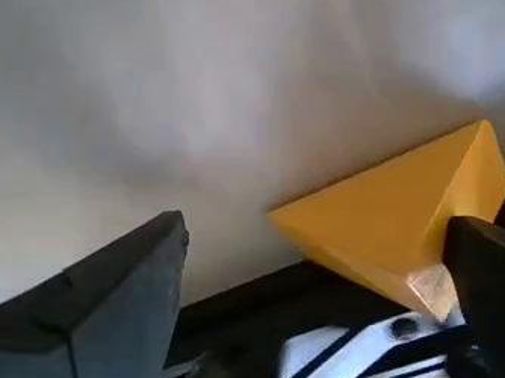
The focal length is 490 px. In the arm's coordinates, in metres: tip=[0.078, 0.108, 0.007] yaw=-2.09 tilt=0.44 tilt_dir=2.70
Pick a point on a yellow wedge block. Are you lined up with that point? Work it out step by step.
Yellow wedge block: at (407, 218)
Spot straight below the gripper: (316, 170)
Offset right in the picture ~ 0.019 m
Offset up in the picture ~ 0.001 m
Picture right, in the arm's axes = (cos(yaw), sin(yaw)) = (cos(-2.09), sin(-2.09)) = (-0.496, -0.868)
Picture up, in the arm's axes = (-sin(yaw), cos(yaw)) = (0.868, -0.496)
Move = offset right * picture right + offset up * picture up = 0.019 * (-0.496, -0.868) + 0.001 * (0.868, -0.496) = (-0.009, -0.017) m
Goal = tip + move = (0.078, 0.108) + (-0.009, -0.017) = (0.069, 0.091) m
Distance to move = sqrt((-0.009)**2 + (-0.017)**2) = 0.019 m
Lined up (within 0.02 m)? 0.019 < 0.02, so yes
